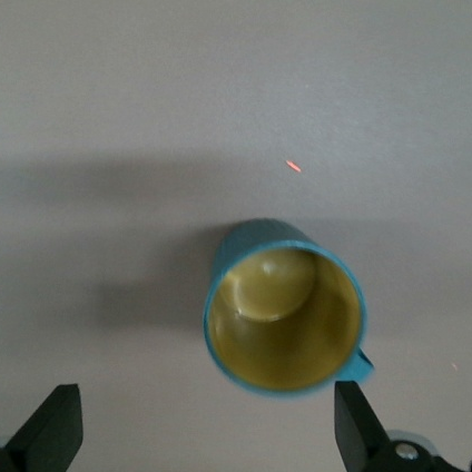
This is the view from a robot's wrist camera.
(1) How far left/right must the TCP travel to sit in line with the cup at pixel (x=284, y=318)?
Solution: right by 4.6 cm
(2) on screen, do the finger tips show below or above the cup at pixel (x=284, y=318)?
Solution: below
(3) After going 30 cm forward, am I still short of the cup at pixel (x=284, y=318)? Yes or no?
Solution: no
